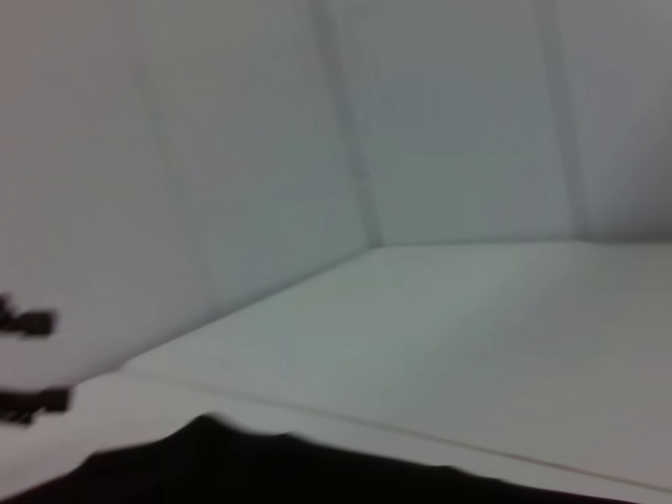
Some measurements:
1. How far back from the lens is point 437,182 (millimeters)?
It's about 1142 millimeters away.
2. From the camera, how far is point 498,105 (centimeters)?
The camera is 102 centimeters from point 498,105.
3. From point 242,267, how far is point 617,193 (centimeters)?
Straight line: 58 centimeters.
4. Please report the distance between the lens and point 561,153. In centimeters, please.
I'd say 98 centimeters.
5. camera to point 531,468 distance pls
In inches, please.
Maybe 17 inches.
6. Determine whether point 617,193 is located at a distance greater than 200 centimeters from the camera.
No
